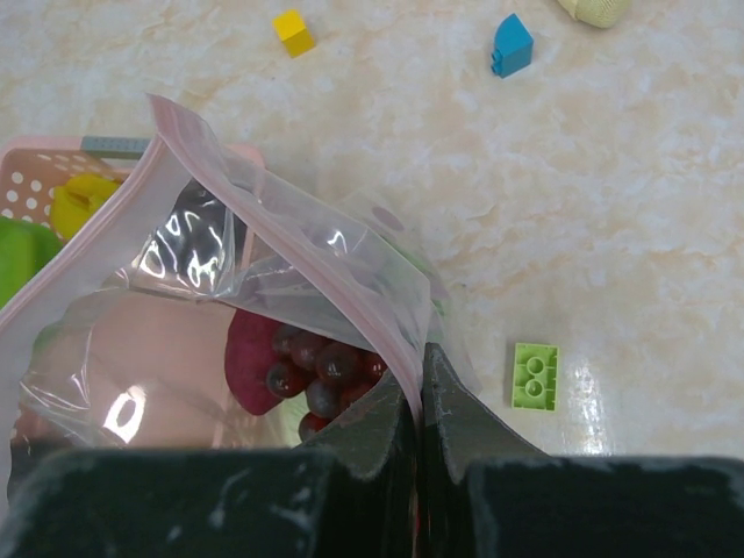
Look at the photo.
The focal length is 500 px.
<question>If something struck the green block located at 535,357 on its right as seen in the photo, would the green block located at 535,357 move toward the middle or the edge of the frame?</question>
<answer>the middle</answer>
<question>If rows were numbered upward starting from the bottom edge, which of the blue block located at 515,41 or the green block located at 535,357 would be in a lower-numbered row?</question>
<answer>the green block</answer>
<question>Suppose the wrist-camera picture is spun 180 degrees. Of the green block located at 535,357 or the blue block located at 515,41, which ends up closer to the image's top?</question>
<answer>the green block</answer>
